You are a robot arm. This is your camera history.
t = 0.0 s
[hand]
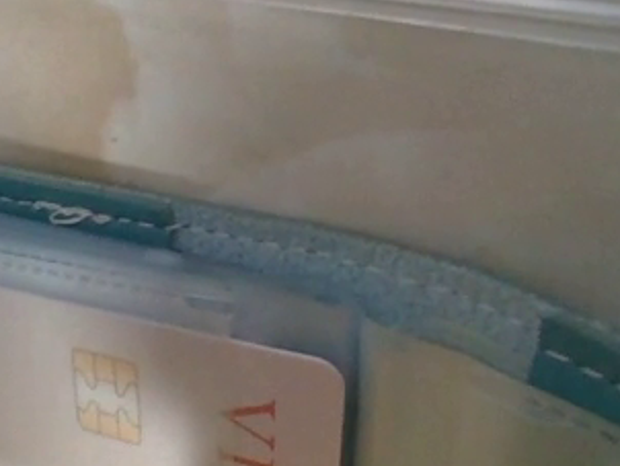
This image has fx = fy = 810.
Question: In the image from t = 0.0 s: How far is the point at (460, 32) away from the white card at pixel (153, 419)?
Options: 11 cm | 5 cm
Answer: 5 cm

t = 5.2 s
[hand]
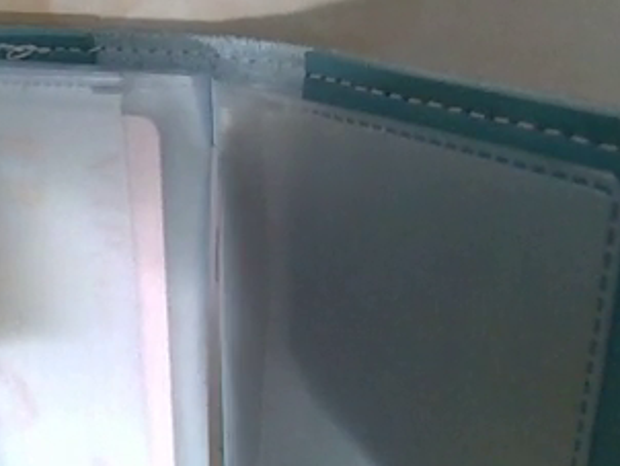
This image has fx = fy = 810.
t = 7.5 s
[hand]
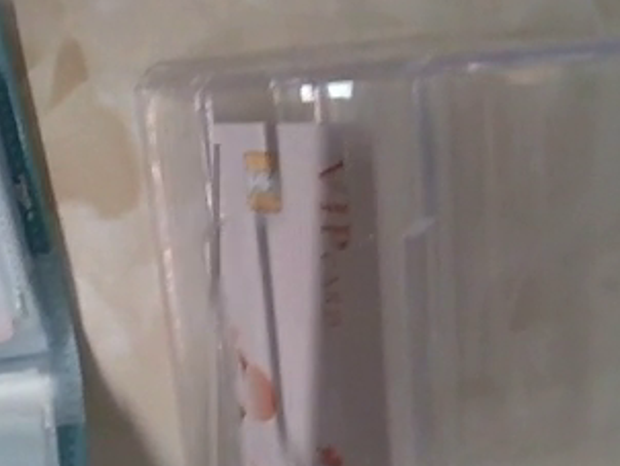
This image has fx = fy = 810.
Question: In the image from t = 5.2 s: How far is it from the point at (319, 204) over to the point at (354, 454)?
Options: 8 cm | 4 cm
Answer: 4 cm

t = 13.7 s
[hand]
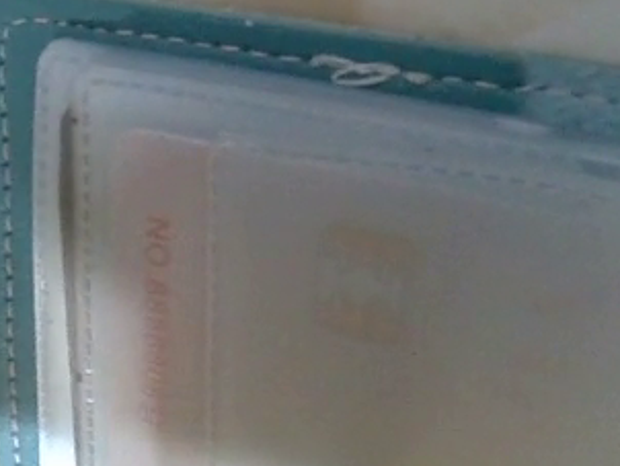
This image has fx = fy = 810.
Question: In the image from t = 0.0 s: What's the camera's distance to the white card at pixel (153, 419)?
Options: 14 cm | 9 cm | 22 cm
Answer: 9 cm

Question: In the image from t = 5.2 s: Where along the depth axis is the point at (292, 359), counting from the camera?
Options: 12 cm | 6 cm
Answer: 12 cm

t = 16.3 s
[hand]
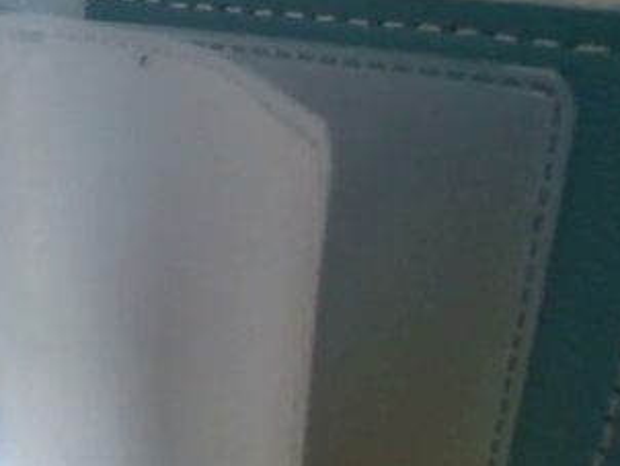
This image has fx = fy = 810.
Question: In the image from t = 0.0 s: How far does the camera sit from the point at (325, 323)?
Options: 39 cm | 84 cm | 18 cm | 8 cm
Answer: 8 cm

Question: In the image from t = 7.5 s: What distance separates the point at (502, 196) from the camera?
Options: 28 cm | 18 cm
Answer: 18 cm

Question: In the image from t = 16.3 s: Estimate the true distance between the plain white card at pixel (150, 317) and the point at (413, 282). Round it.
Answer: 3 cm

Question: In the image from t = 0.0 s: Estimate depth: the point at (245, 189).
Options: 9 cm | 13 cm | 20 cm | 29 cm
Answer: 9 cm

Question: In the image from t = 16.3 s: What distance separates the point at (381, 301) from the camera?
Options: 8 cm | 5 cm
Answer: 8 cm

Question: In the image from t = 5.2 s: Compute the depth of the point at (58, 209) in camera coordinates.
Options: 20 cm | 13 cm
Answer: 13 cm

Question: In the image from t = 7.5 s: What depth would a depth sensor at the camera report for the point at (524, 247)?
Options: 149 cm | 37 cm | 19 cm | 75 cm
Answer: 19 cm

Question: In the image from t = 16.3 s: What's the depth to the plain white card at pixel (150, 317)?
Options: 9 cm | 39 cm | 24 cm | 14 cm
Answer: 9 cm

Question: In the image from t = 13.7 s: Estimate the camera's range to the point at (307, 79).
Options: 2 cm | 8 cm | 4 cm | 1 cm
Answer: 8 cm

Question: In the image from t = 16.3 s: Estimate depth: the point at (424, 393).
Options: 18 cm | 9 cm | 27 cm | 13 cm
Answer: 9 cm

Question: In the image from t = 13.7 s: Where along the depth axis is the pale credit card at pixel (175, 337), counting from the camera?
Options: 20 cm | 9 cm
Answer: 9 cm

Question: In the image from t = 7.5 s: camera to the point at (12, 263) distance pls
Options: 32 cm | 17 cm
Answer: 17 cm

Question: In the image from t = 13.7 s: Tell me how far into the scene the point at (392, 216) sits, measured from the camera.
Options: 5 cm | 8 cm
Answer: 8 cm

